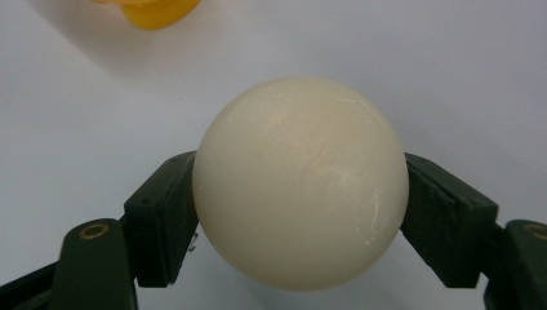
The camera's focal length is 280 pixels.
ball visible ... yes
